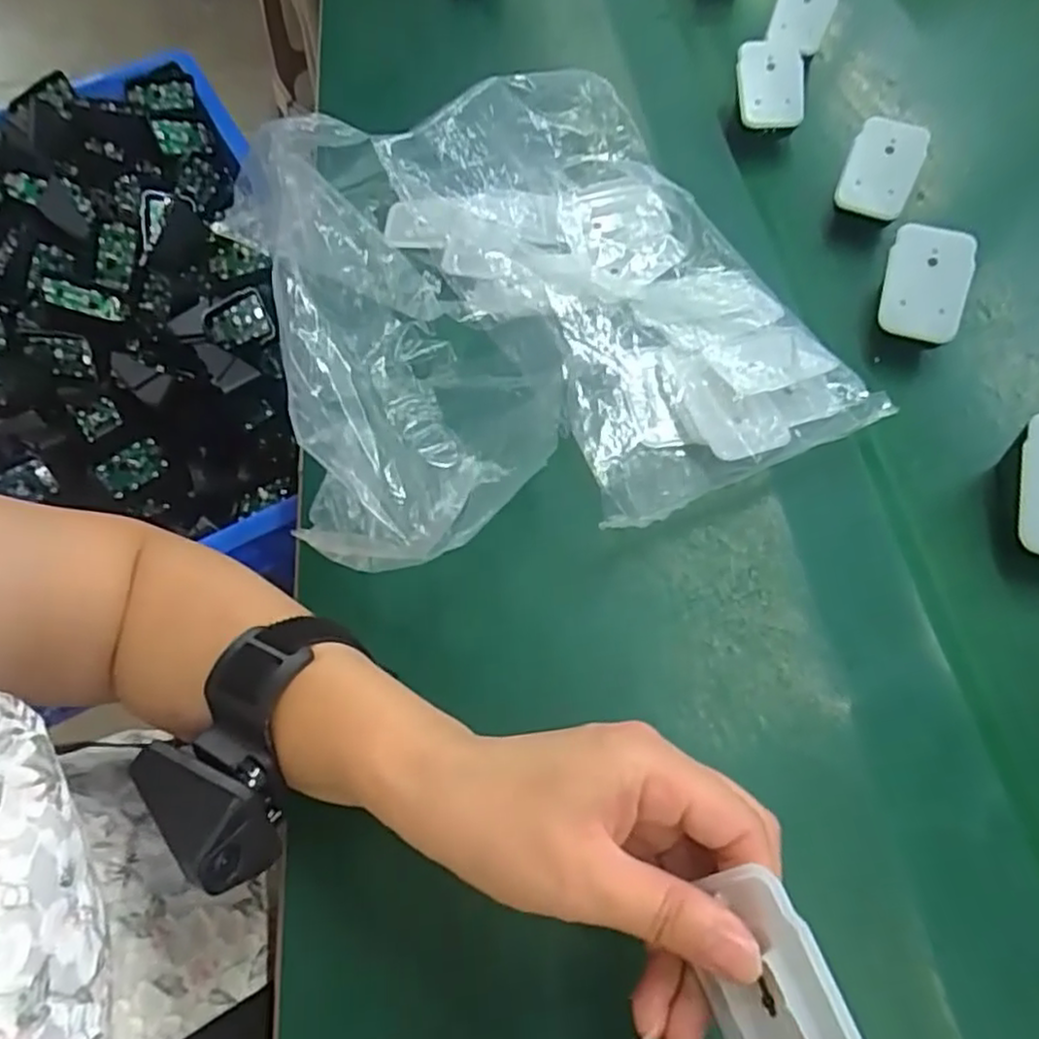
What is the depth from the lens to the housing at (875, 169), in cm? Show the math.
Edges: (899, 121), (863, 216)
Physical span across the view: about 6.3 cm
Apparent span = sqrt((899 - 863)^2 + (216 - 121)^2) = 102 px
Focal length: about 700 px
Depth = focal length * physical span / apparent span = 700 * 6.3 / 102 = 43.2 cm
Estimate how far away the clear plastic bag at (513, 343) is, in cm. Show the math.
Edges: (306, 522), (895, 411)
Physical span across the view: about 33.2 cm
Apparent span = sqrt((895 - 306)^2 + (522 - 411)^2) = 599 px
Depth = focal length * physical span / apparent span = 700 * 33.2 / 599 = 38.8 cm
